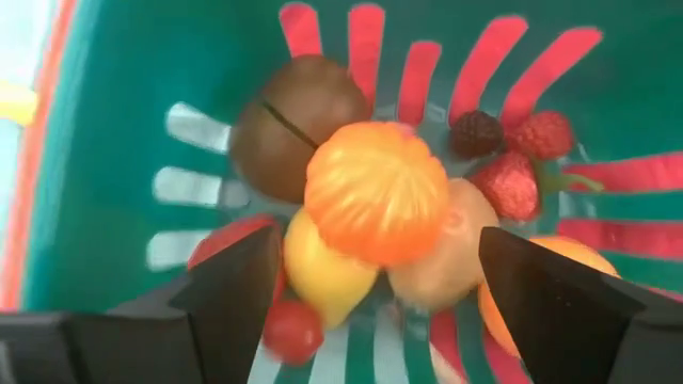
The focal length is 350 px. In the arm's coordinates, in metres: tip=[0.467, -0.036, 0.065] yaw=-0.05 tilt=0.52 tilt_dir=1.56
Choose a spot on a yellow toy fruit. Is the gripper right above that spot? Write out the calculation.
Yellow toy fruit: at (333, 278)
Going straight down, the gripper lands at: (374, 249)
Error right in the image: about -0.013 m
Error up in the image: about -0.011 m
Image right, in the arm's axes = (cos(yaw), sin(yaw)) = (cos(-0.05), sin(-0.05)) = (0.999, -0.050)
Image up, in the arm's axes = (-sin(yaw), cos(yaw)) = (0.050, 0.999)
Move = error right * image right + error up * image up = -0.013 * (0.999, -0.050) + (-0.011) * (0.050, 0.999) = (-0.014, -0.010) m
Goal = tip + move = (0.467, -0.036) + (-0.014, -0.010) = (0.453, -0.046) m
Distance to move = sqrt((-0.014)^2 + (-0.010)^2) = 0.017 m
Lined up (within 0.02 m)? 0.017 < 0.02, so yes
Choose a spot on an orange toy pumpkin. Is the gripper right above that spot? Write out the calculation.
Orange toy pumpkin: at (376, 195)
Going straight down, the gripper lands at: (374, 249)
Error right in the image: about 0.000 m
Error up in the image: about 0.016 m
Image right, in the arm's axes = (cos(yaw), sin(yaw)) = (cos(-0.05), sin(-0.05)) = (0.999, -0.050)
Image up, in the arm's axes = (-sin(yaw), cos(yaw)) = (0.050, 0.999)
Move = error right * image right + error up * image up = 0.000 * (0.999, -0.050) + 0.016 * (0.050, 0.999) = (0.001, 0.016) m
Goal = tip + move = (0.467, -0.036) + (0.001, 0.016) = (0.468, -0.020) m
Distance to move = sqrt(0.001^2 + 0.016^2) = 0.016 m
Lined up (within 0.02 m)? 0.016 < 0.02, so yes
